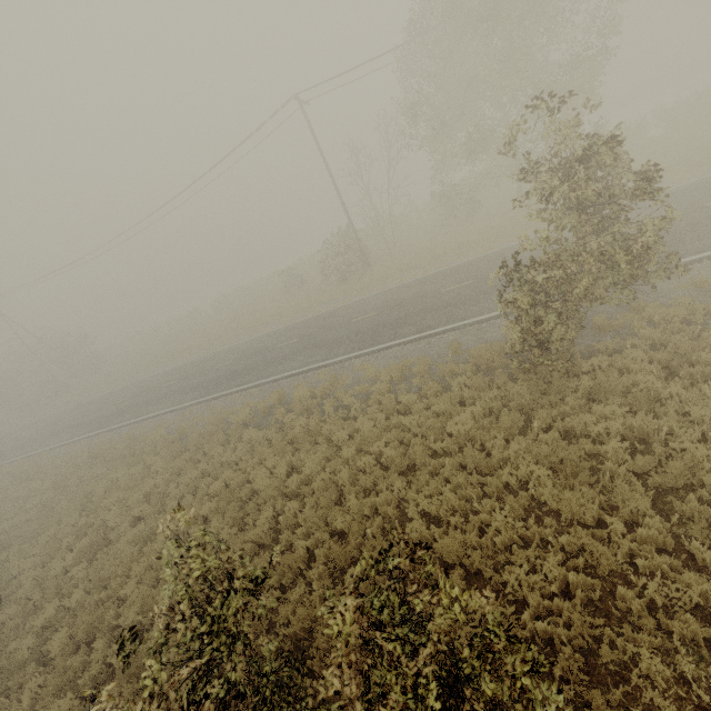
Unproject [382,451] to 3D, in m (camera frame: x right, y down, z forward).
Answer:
(0.77, 2.72, 10.05)

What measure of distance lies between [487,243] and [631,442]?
1573 cm

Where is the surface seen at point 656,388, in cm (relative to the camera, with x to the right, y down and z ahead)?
(632, 69, 748)

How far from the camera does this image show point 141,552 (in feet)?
36.6

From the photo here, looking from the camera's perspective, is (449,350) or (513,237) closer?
(449,350)

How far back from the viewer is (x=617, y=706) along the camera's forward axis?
4559mm

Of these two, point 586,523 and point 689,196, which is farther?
point 689,196

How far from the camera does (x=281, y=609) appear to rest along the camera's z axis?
7.26m

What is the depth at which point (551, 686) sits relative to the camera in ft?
8.84

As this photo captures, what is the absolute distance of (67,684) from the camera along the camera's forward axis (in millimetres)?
7910

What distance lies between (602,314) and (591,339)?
2.60 ft

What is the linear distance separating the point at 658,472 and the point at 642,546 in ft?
4.65

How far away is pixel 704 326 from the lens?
8.90 meters

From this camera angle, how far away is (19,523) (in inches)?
646

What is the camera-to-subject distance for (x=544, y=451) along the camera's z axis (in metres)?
7.42

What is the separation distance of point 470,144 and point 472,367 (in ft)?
54.1

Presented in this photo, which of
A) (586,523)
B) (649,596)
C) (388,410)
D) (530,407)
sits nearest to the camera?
(649,596)

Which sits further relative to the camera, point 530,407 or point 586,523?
point 530,407

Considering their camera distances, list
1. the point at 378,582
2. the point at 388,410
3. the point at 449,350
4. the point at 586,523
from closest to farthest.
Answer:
the point at 586,523
the point at 378,582
the point at 388,410
the point at 449,350

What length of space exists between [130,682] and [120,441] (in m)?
14.7

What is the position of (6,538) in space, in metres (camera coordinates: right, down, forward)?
(-14.70, 7.69, 14.96)

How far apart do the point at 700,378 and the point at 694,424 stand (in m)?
1.42
